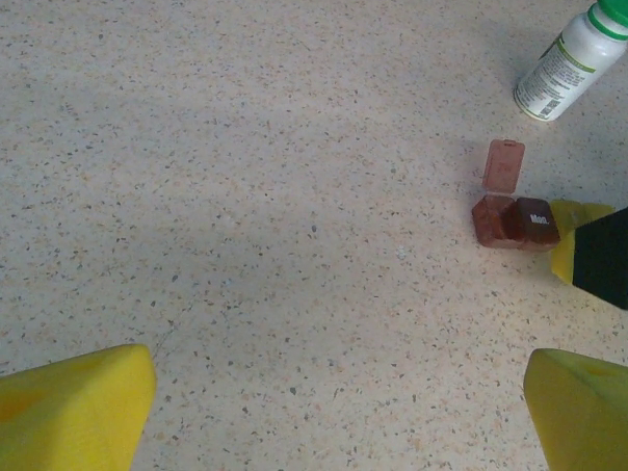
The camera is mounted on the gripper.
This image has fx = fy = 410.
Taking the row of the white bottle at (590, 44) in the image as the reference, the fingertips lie below it.
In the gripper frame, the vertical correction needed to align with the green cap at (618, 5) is 8.0 cm up.
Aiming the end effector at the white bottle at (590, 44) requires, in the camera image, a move up.
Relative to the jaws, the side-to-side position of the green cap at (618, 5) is 21.1 cm to the right.
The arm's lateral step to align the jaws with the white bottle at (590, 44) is 19.8 cm to the right.
